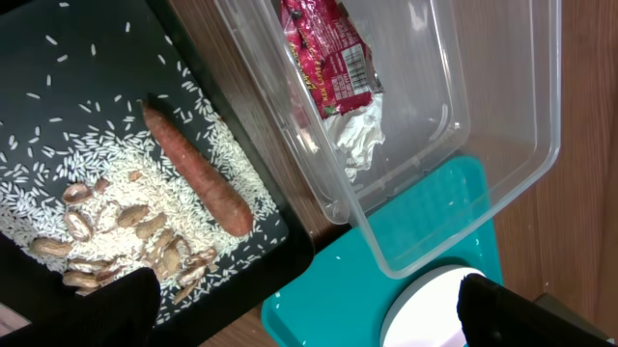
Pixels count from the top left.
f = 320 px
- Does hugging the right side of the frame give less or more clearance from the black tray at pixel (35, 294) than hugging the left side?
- More
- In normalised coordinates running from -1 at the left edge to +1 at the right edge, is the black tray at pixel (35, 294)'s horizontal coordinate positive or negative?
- Negative
